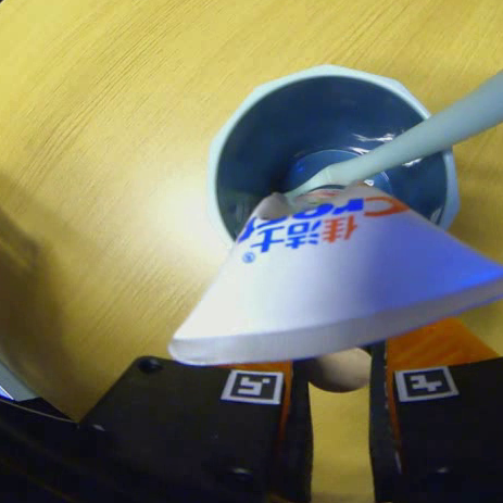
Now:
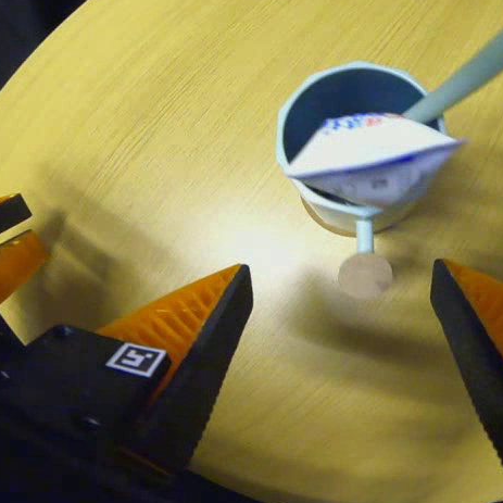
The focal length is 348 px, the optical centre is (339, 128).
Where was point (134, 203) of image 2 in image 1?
[67, 199]
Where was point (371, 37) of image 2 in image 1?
[346, 23]
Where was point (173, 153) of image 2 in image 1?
[109, 144]
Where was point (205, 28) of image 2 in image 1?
[160, 0]
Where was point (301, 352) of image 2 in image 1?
hidden
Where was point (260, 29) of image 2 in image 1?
[219, 4]
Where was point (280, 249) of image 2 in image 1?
[221, 265]
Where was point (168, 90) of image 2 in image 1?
[111, 70]
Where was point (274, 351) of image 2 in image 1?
hidden
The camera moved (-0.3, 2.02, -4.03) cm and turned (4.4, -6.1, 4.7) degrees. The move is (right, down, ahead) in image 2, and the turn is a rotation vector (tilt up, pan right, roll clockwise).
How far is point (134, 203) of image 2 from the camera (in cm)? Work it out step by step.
Match in image 1: (67, 199)
Lens distortion: too large to triangulate
Depth by eye ≈ 25.8 cm
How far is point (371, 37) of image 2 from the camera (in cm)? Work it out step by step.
Match in image 1: (346, 23)
Lens distortion: too large to triangulate
Depth by eye ≈ 31.6 cm
